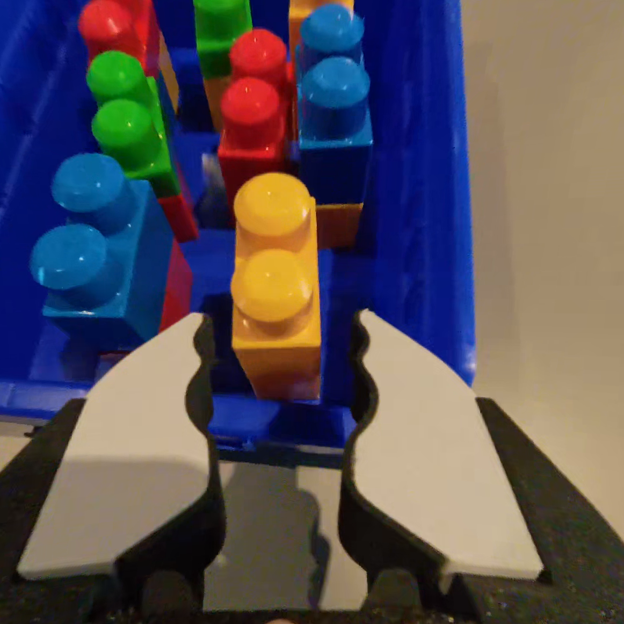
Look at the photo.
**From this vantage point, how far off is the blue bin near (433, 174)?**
17.3 centimetres.

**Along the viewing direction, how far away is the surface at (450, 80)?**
17.3 centimetres.

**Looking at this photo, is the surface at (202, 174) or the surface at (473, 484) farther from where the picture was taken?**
The surface at (202, 174).

